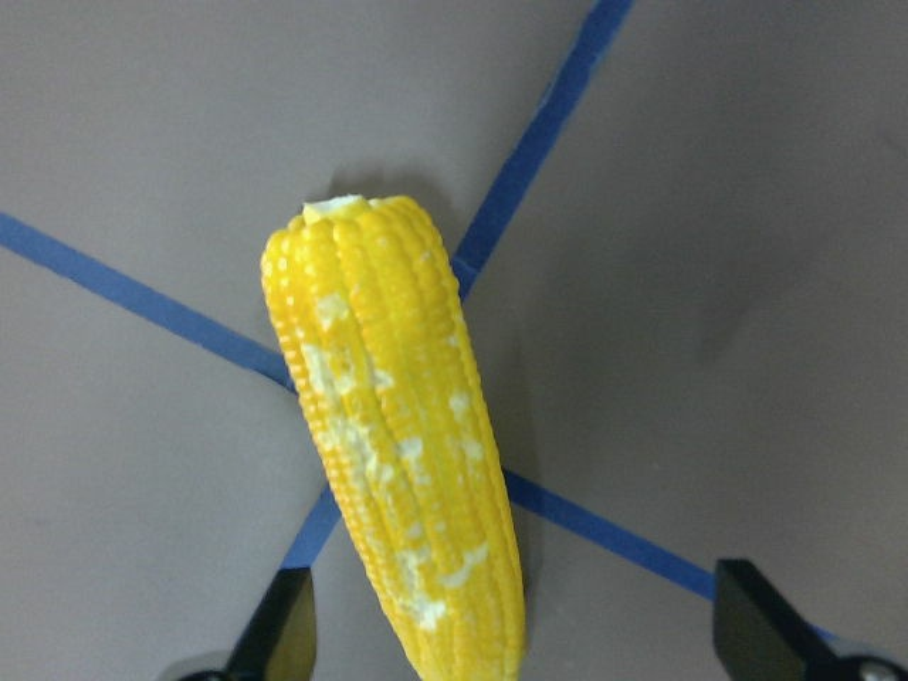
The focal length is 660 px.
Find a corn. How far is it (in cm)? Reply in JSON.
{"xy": [358, 280], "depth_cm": 15.9}
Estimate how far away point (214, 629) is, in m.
0.24
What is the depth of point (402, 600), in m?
0.19
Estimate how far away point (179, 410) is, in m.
0.22
